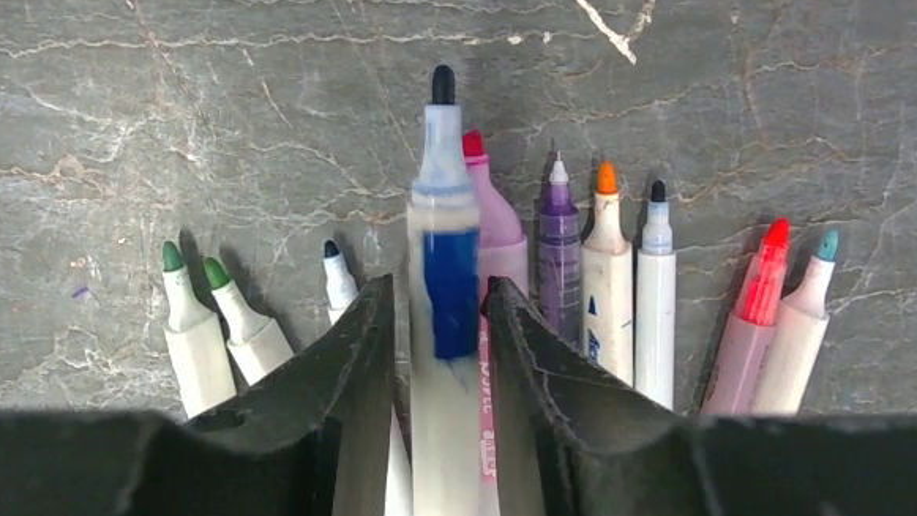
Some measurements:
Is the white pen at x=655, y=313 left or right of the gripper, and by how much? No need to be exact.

5 centimetres to the right

